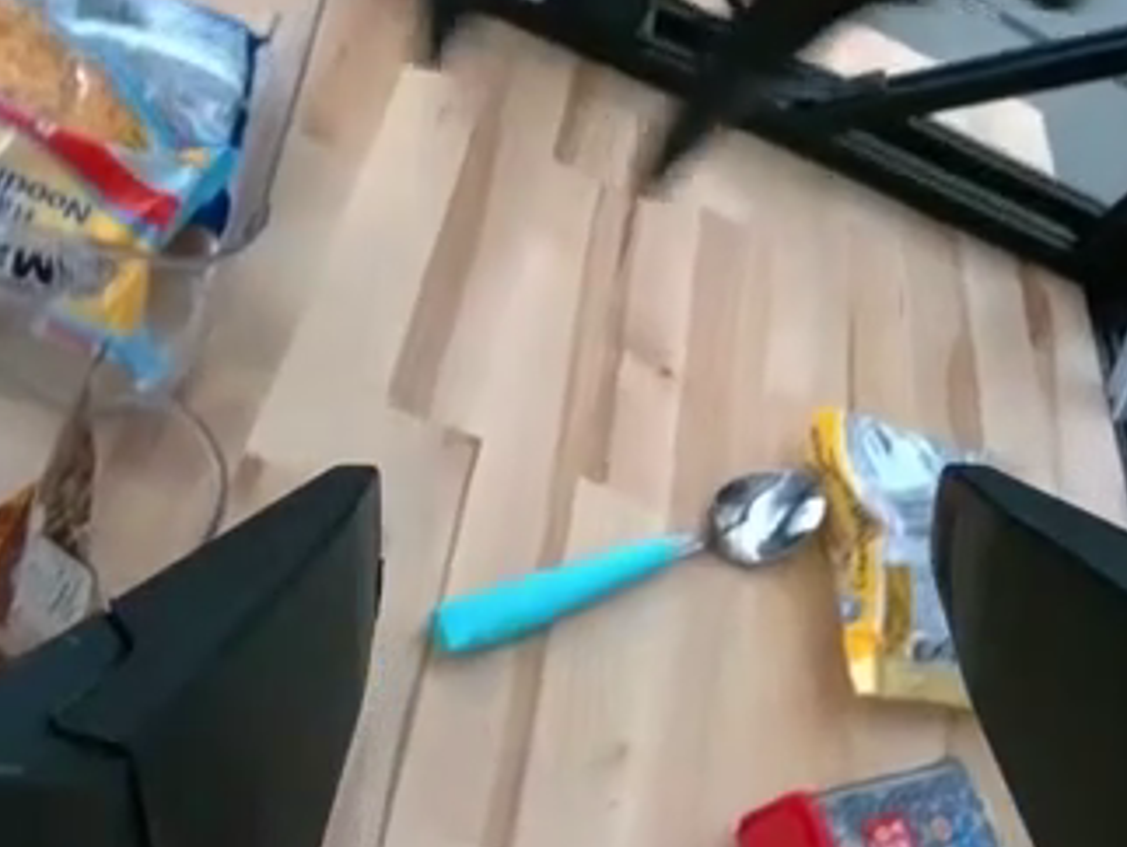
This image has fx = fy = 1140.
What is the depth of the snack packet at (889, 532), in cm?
50.5
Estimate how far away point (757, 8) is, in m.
0.248
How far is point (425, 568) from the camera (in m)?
0.425
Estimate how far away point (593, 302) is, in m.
0.545
